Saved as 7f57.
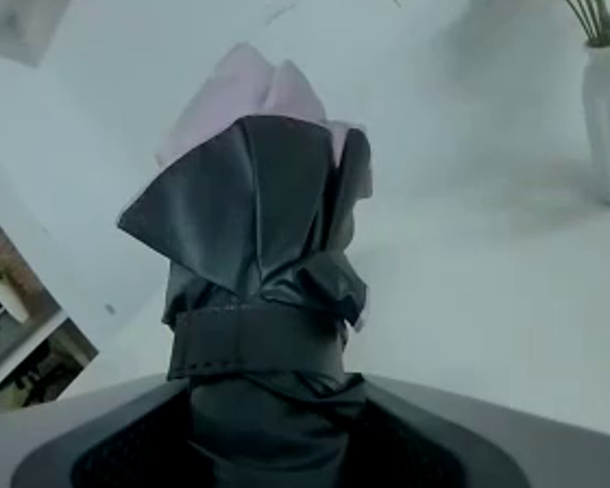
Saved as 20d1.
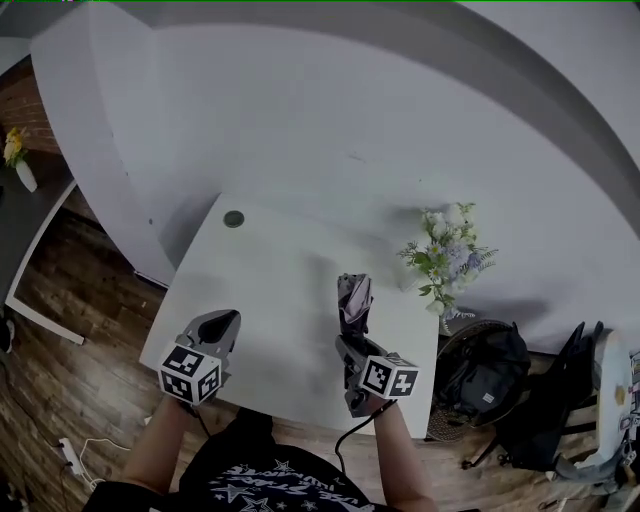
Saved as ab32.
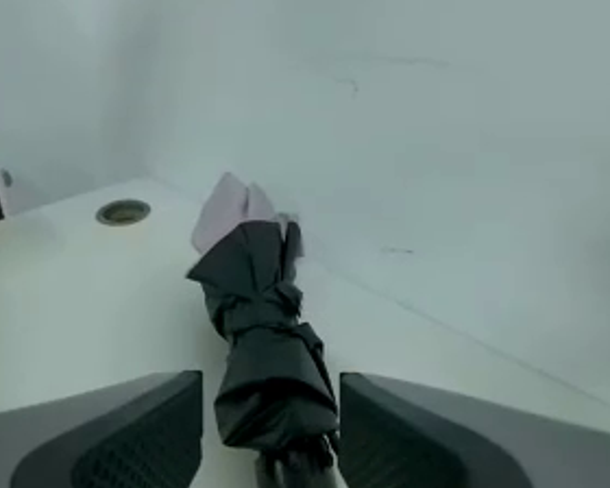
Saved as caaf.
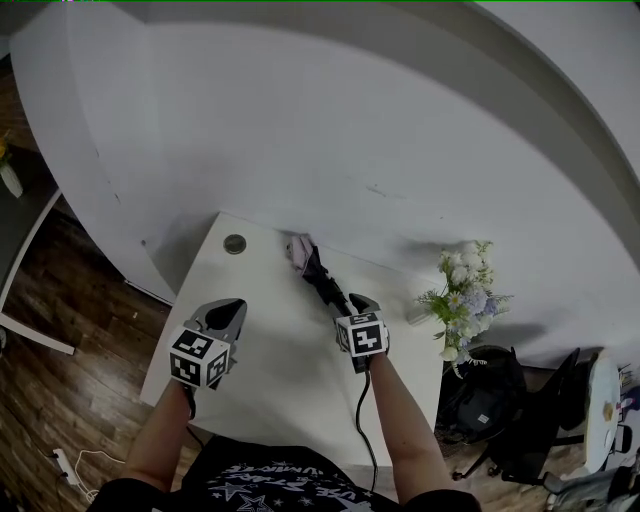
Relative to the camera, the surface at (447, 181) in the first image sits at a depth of 39.2 centimeters.
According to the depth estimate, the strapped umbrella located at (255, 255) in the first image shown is 9.5 centimeters from the camera.
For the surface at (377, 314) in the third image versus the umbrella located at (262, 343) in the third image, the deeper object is the surface at (377, 314) in the third image.
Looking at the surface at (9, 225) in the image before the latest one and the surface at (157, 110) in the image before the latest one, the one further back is the surface at (157, 110) in the image before the latest one.
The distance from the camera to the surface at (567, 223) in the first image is 24.0 centimeters.
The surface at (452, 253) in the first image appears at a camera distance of 29.1 centimeters.
